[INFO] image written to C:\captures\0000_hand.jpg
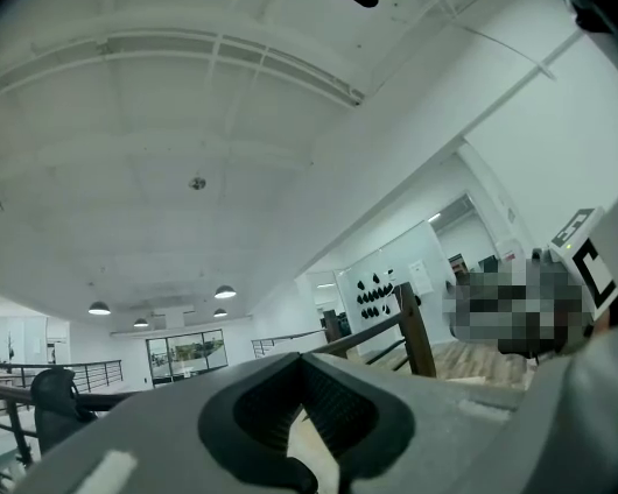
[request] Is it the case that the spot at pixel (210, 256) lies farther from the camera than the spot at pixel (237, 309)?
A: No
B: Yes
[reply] A
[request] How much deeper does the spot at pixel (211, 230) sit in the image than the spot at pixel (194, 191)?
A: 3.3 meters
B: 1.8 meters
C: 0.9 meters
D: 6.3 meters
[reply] C
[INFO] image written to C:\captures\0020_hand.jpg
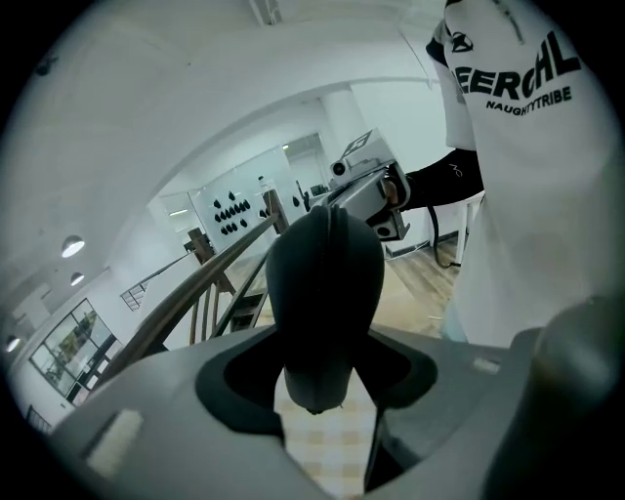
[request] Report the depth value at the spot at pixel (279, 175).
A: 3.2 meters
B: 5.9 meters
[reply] A
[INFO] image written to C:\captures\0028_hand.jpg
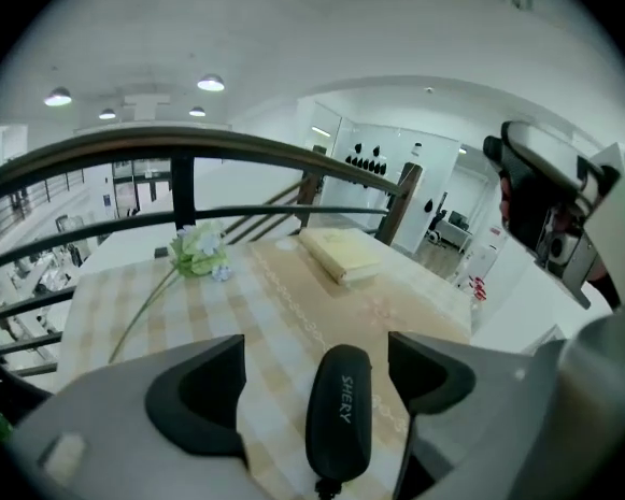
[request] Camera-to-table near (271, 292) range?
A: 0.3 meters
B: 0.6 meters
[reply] A
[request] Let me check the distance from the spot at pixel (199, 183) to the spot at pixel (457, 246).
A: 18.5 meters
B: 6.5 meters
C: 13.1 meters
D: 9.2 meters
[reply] B
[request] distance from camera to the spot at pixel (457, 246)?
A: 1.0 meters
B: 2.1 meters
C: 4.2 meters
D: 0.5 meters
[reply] C
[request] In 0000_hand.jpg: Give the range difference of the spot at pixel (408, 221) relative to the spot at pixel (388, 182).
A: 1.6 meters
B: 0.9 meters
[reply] A
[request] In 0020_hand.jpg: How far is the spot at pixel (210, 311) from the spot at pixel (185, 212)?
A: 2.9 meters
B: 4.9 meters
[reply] A
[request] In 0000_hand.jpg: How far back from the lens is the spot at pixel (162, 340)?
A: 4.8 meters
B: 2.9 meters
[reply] A
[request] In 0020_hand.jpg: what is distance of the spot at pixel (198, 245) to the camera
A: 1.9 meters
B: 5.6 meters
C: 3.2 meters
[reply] A
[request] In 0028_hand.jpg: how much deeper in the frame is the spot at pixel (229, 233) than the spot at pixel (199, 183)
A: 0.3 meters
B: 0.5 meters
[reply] B
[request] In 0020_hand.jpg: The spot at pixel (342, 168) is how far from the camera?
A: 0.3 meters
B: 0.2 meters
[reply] B
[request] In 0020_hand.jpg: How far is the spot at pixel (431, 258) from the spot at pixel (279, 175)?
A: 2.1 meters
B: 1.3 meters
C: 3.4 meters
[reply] C
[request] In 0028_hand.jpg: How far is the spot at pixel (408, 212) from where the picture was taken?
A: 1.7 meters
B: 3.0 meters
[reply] B
